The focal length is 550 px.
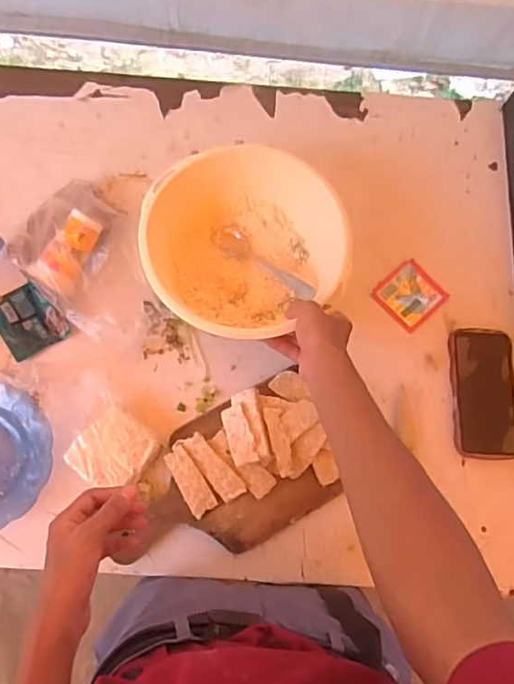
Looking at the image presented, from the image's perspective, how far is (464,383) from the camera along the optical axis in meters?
0.723

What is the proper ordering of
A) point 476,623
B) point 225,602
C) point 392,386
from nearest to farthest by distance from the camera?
point 476,623 → point 225,602 → point 392,386

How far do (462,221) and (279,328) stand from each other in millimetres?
353

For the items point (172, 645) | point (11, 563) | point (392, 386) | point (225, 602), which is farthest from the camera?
point (392, 386)

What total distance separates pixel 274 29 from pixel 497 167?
1.346 ft

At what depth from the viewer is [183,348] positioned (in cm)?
71.4

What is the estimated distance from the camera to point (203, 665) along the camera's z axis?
14.28 inches

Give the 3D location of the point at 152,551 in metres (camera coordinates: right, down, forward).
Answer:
(-0.129, 0.257, 0.650)

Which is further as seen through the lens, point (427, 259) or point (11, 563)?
point (427, 259)

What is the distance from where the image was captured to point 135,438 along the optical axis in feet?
2.096

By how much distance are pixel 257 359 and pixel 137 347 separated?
15.8 cm

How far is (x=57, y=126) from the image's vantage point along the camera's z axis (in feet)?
2.570

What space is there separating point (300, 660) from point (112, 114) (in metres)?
0.743

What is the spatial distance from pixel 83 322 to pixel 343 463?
1.201 feet

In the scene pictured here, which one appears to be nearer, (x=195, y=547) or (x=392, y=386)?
(x=195, y=547)

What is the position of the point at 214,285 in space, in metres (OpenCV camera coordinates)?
(-0.057, -0.074, 0.717)

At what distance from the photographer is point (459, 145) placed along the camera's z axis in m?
0.848

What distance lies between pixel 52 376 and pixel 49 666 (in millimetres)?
354

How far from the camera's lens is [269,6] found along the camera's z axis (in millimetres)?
866

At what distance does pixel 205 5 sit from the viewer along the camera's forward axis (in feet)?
2.830

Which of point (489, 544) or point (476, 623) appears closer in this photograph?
point (476, 623)

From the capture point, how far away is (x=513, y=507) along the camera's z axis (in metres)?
0.692

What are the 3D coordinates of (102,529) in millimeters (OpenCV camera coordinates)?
(-134, 162, 456)
